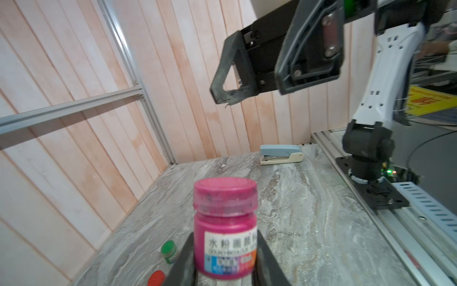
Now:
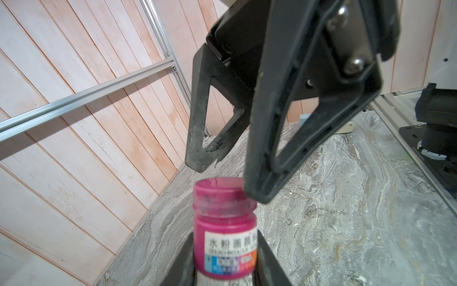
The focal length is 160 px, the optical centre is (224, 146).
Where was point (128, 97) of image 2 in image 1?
[87, 121]
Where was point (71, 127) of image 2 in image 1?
[4, 151]
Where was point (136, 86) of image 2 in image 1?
[97, 110]
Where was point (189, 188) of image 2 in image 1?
[150, 221]
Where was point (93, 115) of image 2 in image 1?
[39, 138]
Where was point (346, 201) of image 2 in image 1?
[300, 223]
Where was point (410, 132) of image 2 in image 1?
[343, 162]
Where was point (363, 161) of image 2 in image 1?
[311, 186]
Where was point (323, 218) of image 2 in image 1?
[282, 241]
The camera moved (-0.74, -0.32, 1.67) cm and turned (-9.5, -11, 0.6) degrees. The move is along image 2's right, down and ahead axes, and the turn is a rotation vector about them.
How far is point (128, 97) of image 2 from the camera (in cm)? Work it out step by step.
Same point in image 1: (87, 121)
Lens distortion: small
With the camera's turn undone = (87, 121) rotated by (9.5, 11, -0.6) degrees = (129, 99)
Shift in y = 99 - 97 = 2 px, too small to triangulate
Estimated depth: about 55.2 cm
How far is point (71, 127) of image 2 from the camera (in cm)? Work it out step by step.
Same point in image 1: (4, 151)
Lens distortion: small
With the camera's turn undone = (4, 151) rotated by (9.5, 11, -0.6) degrees = (74, 128)
Shift in x = 74 - 71 = 3 px, too small to triangulate
Estimated depth: about 41.7 cm
